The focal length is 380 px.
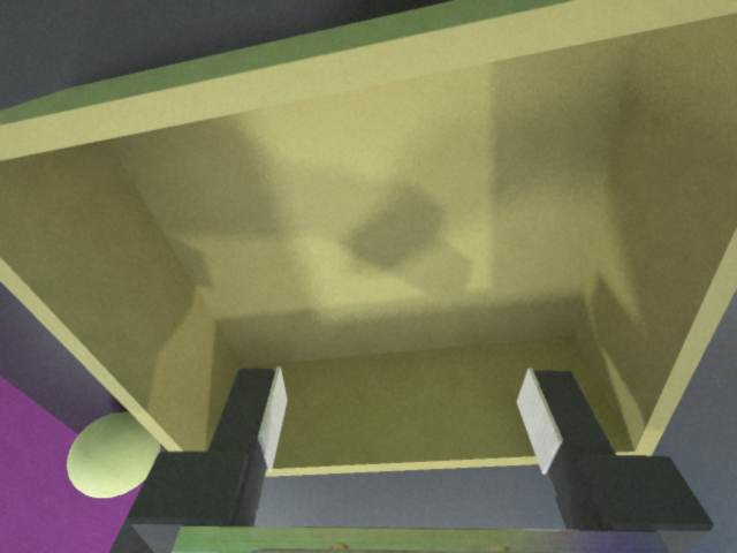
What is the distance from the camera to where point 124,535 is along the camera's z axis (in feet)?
4.744

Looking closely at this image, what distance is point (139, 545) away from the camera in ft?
4.921

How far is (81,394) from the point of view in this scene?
21.5cm

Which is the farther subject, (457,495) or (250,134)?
(457,495)

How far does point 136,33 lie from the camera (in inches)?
4.16

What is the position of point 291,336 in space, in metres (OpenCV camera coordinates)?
(-0.035, 0.028, 0.174)

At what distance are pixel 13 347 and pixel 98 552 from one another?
0.525 metres

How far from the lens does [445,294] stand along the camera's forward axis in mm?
154

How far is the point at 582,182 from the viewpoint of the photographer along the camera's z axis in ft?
0.403

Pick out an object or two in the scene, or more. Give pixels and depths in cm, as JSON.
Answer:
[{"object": "bin", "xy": [393, 226], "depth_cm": 13.6}, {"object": "ball", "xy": [112, 455], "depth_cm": 19.3}]

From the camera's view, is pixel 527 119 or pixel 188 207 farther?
pixel 188 207

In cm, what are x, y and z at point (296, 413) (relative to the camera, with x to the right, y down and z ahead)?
(-3.0, 5.8, 16.1)

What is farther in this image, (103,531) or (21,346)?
(103,531)

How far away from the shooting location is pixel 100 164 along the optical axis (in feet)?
0.385

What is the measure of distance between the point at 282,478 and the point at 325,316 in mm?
168

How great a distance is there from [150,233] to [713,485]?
1.164 feet

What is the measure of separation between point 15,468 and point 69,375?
40.0cm

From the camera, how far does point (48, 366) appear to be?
201mm
